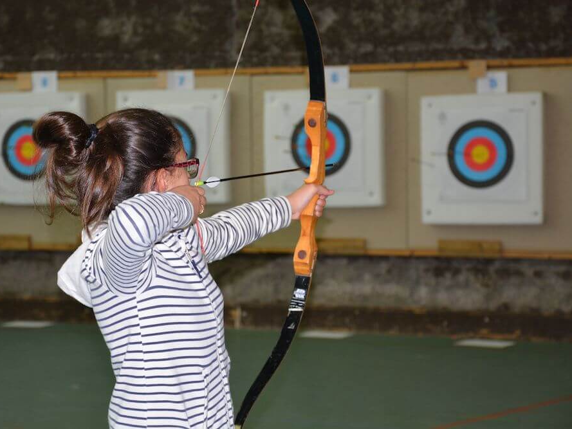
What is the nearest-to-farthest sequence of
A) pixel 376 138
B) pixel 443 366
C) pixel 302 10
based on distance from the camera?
pixel 302 10, pixel 443 366, pixel 376 138

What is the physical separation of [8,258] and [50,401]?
3.00 m

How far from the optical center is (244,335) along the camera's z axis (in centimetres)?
715

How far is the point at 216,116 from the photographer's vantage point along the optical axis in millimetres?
7370

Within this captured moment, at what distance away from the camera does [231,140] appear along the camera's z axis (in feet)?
24.3

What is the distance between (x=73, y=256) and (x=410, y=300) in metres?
4.97

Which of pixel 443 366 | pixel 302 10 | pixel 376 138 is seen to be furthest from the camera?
pixel 376 138

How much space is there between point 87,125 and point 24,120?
5.63 m

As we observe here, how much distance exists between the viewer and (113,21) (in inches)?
303

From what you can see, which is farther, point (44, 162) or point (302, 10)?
point (302, 10)

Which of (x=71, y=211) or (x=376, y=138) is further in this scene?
(x=376, y=138)

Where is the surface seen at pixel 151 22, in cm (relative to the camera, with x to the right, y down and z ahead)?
(-62, -89, 759)

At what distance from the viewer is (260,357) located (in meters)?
6.24

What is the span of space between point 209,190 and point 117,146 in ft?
16.3

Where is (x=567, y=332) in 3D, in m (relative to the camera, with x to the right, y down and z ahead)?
(1.14, 0.48, 6.70)

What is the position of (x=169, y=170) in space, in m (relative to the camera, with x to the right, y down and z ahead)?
(-0.17, -0.06, 2.38)

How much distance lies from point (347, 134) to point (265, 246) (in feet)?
1.98

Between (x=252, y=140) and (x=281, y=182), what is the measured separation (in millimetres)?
342

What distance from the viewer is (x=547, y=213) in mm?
6788

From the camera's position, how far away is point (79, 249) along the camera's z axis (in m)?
2.31

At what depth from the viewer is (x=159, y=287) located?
2173 mm

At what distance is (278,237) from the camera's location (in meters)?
7.14

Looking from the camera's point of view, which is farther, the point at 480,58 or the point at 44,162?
the point at 480,58
